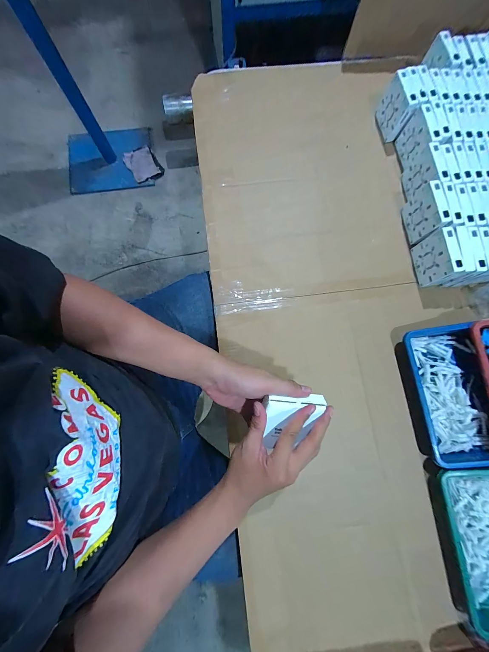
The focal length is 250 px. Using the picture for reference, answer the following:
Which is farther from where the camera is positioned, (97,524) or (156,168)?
(156,168)

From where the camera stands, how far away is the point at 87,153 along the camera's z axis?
1.29 m

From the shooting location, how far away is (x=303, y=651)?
395 millimetres

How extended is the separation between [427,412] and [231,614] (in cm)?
122.2

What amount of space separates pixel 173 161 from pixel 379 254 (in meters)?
1.31

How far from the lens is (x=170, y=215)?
4.348 feet

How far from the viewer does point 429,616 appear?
0.41 metres

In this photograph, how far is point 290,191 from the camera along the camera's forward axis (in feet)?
1.82

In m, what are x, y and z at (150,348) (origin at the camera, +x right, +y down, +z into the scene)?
(-0.122, 0.030, 0.324)

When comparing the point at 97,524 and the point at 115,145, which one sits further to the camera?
the point at 115,145

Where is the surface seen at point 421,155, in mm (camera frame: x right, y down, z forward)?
(370, -357, 521)

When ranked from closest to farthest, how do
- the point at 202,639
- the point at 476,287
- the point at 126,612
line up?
the point at 126,612 < the point at 476,287 < the point at 202,639

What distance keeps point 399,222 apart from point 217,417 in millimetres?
974

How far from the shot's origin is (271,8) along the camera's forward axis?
110.9 centimetres

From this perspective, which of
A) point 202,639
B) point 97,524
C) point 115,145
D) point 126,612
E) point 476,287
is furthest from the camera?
point 115,145

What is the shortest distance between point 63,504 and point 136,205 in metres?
1.41

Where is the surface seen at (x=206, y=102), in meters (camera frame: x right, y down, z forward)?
(-0.099, -0.574, 0.639)

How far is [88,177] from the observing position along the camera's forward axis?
129.6 centimetres

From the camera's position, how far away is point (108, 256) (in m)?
1.25

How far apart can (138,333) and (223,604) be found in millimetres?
1347

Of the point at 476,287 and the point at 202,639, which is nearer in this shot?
the point at 476,287

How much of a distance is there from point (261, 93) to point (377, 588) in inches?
41.46

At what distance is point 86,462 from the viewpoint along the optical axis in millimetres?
231
